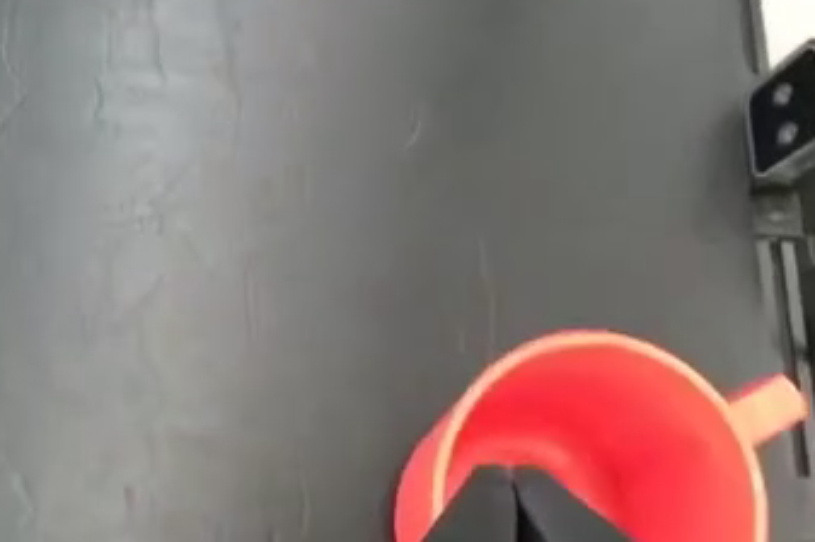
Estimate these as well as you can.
**is the robot's hand on the left or right of the red mug located at [591, 407] in this shot?**
Left

**which direction does the handle located at [767, 407] need to be dragged to reach the red mug located at [591, 407], right or left?**
Left

**Picture the gripper moving 5.7 centimeters forward the way it points: would its fingertips end up past the handle located at [767, 407]?**
No

